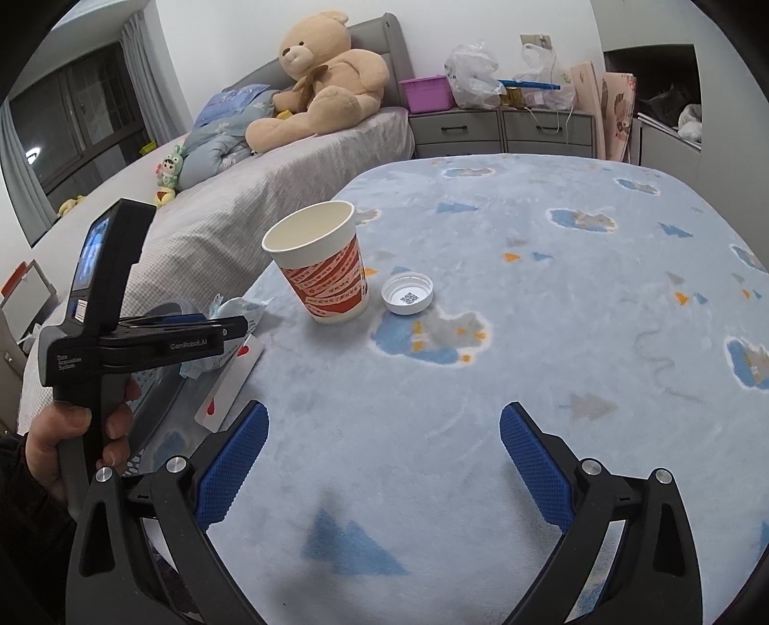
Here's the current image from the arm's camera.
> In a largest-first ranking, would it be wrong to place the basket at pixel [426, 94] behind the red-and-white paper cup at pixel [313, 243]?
Yes.
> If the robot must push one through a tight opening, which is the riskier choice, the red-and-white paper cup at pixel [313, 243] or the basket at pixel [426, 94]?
The basket.
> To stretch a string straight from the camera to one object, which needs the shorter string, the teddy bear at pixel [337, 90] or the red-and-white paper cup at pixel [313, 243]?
The red-and-white paper cup.
